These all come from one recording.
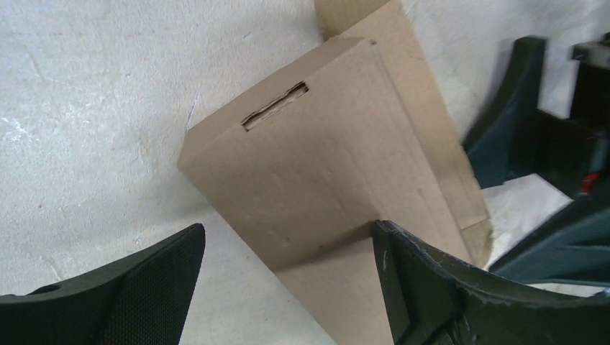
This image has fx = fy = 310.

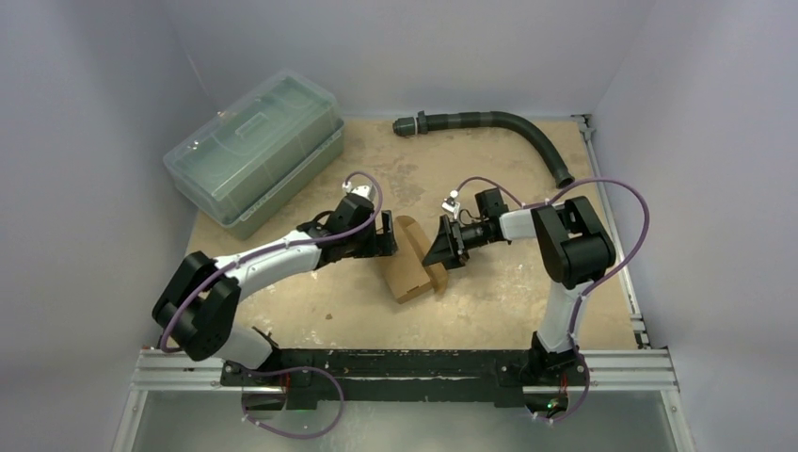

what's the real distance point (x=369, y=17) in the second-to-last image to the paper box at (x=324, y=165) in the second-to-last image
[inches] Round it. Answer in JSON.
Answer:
{"estimate_in": 4}
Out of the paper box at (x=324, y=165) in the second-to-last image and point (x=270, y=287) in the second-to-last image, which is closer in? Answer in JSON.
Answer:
{"estimate": "paper box at (x=324, y=165) in the second-to-last image"}
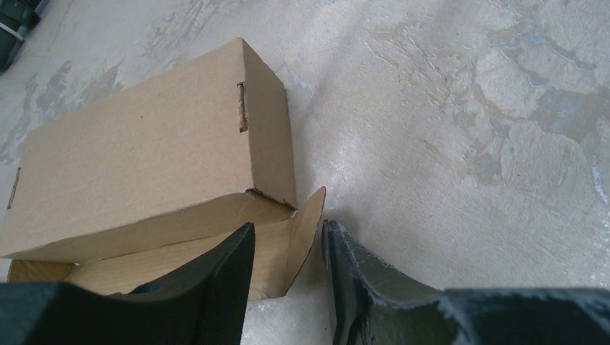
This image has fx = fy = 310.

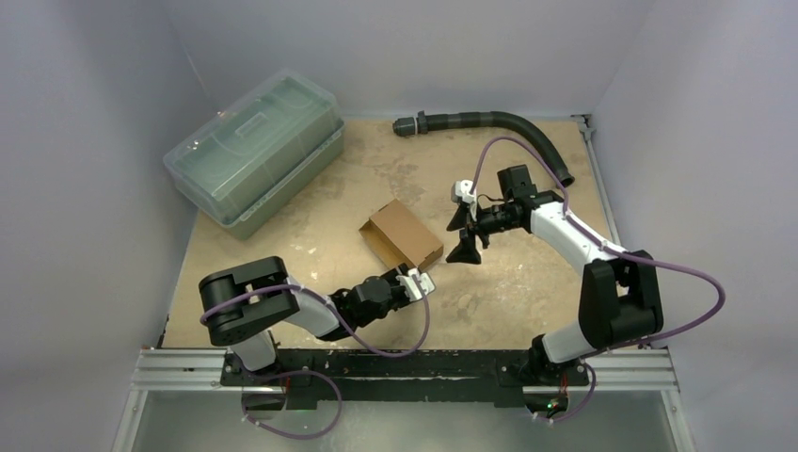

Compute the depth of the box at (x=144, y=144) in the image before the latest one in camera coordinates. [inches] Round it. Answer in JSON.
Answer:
{"estimate_in": 7}
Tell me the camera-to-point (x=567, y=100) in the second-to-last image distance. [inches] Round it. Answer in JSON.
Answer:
{"estimate_in": 6}
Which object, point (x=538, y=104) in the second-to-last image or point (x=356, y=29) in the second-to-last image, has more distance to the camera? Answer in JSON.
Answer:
{"estimate": "point (x=356, y=29) in the second-to-last image"}
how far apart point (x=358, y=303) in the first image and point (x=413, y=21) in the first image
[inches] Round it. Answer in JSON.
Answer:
{"estimate_in": 7}
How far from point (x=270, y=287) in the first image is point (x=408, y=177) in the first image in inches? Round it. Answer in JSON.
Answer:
{"estimate_in": 5}
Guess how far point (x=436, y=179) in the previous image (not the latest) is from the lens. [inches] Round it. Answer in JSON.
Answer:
{"estimate_in": 6}
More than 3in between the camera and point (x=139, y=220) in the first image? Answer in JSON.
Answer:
{"estimate": true}
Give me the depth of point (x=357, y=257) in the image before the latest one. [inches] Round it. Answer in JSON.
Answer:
{"estimate_in": 4}
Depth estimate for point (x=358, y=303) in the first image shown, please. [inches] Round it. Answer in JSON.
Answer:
{"estimate_in": 6}
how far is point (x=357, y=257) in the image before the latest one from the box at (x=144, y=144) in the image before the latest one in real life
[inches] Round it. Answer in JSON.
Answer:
{"estimate_in": 5}
